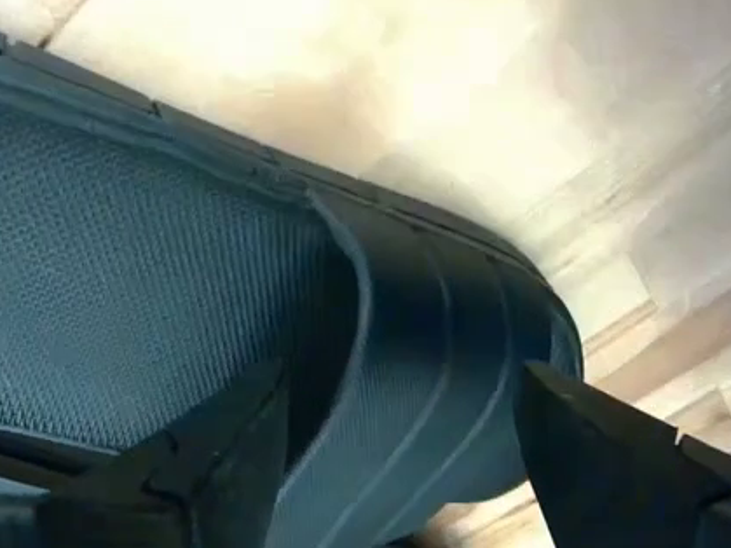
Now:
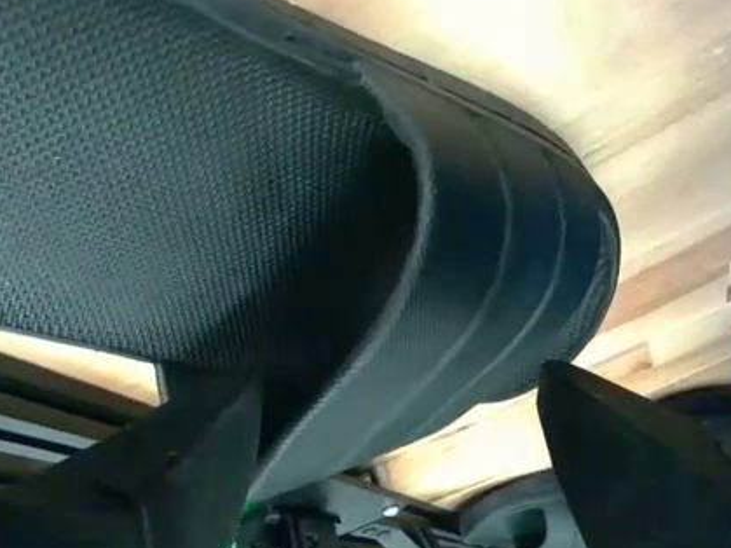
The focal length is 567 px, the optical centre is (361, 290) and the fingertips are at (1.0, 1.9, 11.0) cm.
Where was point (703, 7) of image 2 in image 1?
[670, 72]
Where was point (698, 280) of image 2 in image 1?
out of view
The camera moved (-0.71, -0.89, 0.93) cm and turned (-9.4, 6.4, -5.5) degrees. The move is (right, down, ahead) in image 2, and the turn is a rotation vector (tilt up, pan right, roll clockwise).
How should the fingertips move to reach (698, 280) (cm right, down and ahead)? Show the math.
In image 1: out of view, so can't triangulate
Estimated depth: about 24.2 cm
Right of the camera = (x - centre x) * depth / focal length = (698 - 361) * 24.2 / 567 = 14.4 cm
Down from the camera = (y - centre y) * depth / focal length = (280 - 290) * 24.2 / 567 = -0.4 cm
Offset = (right, down, depth) - fingertips = (14.4, -0.4, 24.2) - (1.0, 1.9, 11.0) = (13.4, -2.3, 13.2) cm
Between the fingers? no
